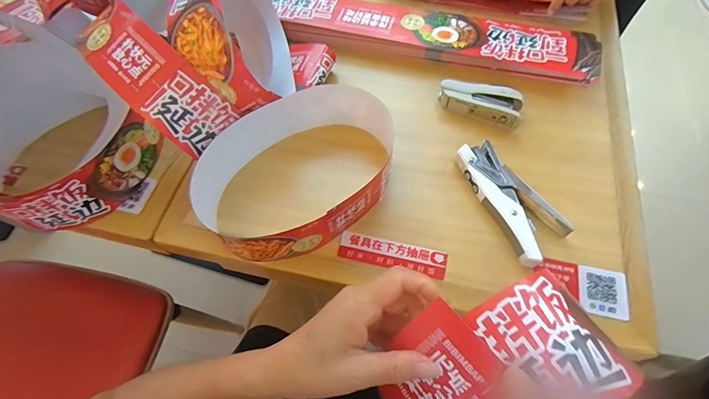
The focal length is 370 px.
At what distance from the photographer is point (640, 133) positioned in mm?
1492

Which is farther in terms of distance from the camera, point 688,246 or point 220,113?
point 688,246

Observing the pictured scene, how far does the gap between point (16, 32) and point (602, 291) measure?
0.82 m

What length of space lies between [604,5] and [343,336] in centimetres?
70.2

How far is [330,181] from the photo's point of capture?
0.51 meters

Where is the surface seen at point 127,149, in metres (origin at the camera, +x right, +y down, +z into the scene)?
(-0.288, -0.063, 0.464)

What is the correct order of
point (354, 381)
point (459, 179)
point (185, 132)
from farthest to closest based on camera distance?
point (459, 179) → point (185, 132) → point (354, 381)

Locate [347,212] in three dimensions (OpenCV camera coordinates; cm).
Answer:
(-0.8, 1.5, 42.1)

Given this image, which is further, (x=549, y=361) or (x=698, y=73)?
(x=698, y=73)

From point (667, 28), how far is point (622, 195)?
2.03m

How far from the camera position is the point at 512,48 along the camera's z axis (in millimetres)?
554

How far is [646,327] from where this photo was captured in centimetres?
39.7

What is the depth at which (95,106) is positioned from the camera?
0.56 meters

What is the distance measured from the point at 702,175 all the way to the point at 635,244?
4.238 ft

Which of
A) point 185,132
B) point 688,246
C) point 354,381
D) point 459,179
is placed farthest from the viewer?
point 688,246

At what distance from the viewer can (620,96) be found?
550mm

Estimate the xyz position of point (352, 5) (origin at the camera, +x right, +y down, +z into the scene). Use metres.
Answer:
(-0.004, -0.328, 0.616)

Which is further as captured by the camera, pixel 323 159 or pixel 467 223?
pixel 323 159

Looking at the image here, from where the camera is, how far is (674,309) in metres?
1.28

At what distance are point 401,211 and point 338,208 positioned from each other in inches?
4.51

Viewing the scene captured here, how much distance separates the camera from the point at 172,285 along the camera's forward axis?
1.24 metres

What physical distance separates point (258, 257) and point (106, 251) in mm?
1096

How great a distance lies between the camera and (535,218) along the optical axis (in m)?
0.46
